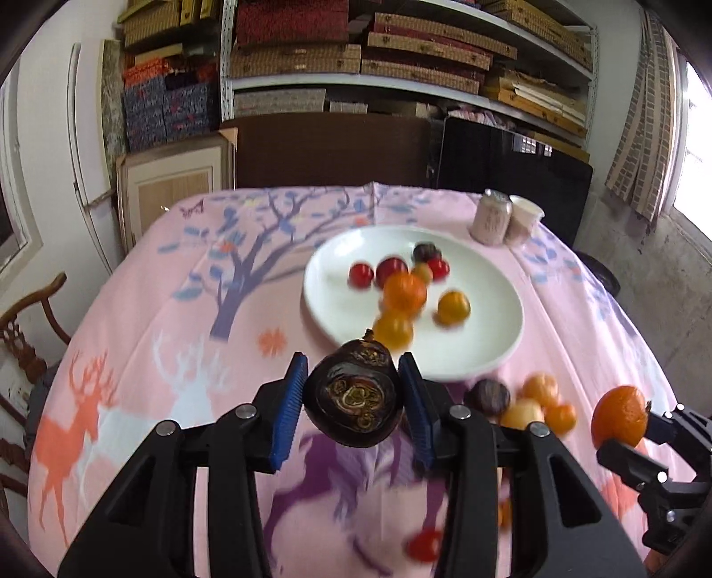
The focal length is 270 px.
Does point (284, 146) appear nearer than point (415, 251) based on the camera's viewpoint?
No

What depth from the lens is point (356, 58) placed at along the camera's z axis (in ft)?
2.558

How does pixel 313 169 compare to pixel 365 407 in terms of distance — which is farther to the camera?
pixel 313 169

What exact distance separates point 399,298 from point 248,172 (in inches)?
39.96

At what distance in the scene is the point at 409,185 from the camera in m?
1.116

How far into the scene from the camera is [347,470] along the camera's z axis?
6.88 inches

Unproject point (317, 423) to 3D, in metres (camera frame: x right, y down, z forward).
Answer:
(-0.014, 0.052, 0.100)

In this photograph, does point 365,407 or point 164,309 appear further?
point 164,309

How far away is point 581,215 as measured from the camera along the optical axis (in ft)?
3.699

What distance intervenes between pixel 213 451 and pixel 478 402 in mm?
213

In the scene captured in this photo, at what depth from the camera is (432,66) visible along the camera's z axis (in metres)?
0.827

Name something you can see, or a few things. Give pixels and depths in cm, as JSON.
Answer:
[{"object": "white plate", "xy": [490, 356], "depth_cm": 23.5}, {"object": "dark fruit", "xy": [354, 400], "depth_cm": 9.8}]

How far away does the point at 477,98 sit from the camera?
0.899 metres

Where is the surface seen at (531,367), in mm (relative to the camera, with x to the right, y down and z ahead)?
(201, 83, 250)

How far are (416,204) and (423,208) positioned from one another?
0.018 meters

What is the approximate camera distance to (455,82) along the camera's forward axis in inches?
33.33

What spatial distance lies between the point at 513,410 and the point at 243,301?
11.90 inches

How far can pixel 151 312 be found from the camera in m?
0.261
